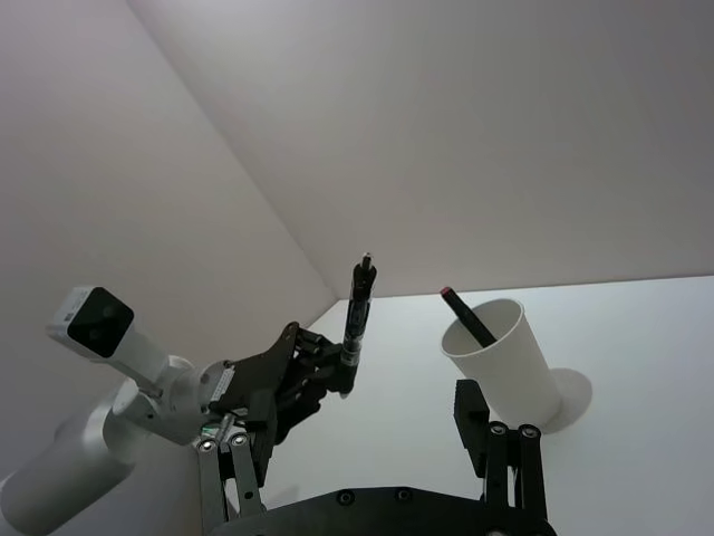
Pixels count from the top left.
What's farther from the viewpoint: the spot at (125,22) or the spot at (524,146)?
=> The spot at (125,22).
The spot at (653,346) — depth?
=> 46.8 centimeters.
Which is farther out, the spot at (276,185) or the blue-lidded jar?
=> No blue-lidded jar visible.
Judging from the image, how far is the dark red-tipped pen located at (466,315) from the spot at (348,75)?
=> 38.0 centimeters.
